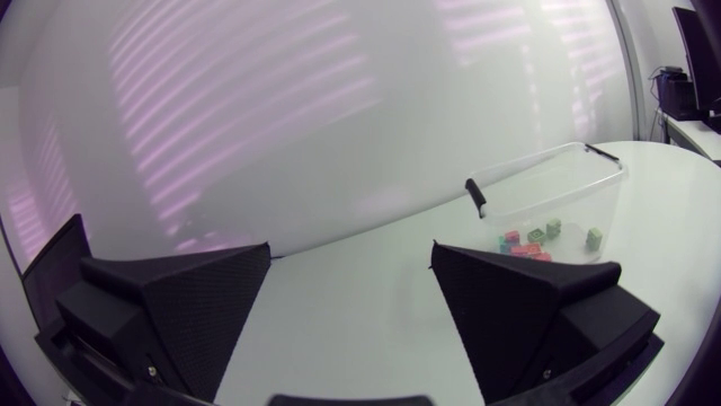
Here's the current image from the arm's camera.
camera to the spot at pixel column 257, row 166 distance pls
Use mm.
Looks like 735 mm.
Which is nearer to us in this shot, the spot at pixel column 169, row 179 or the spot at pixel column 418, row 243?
The spot at pixel column 418, row 243 is the nearer one.
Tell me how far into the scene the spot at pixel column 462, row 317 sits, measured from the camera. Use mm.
I'd estimate 76 mm.
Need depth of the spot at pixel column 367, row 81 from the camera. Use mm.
The depth is 673 mm.
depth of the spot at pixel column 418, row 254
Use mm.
The camera is 576 mm from the spot at pixel column 418, row 254.
